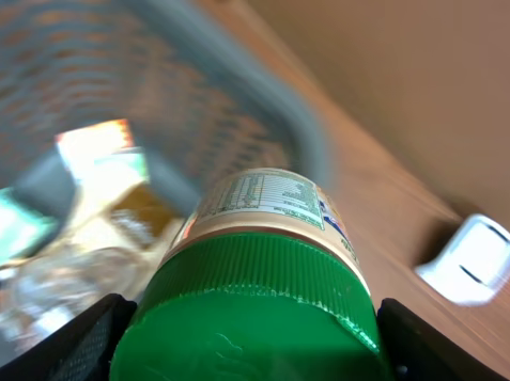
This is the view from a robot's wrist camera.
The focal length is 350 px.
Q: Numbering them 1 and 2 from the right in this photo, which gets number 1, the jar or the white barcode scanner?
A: The white barcode scanner.
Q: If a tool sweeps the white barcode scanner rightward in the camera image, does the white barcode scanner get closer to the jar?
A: No.
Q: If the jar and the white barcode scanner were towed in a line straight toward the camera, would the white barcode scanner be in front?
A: No.
